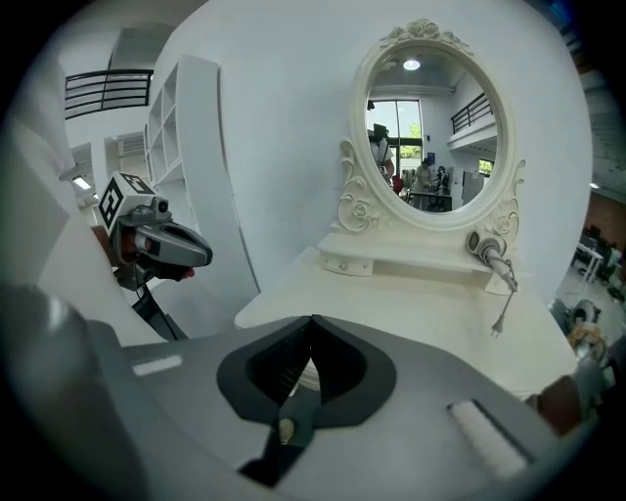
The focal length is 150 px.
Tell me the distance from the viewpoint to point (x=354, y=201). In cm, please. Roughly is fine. It's roughly 50cm from the lens.
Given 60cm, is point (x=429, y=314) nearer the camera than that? yes
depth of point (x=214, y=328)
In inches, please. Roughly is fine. It's roughly 32in from the lens.
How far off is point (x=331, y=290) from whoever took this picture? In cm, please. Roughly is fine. Its depth is about 44cm.
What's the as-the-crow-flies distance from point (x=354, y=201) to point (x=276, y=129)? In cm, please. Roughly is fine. Just about 47cm.
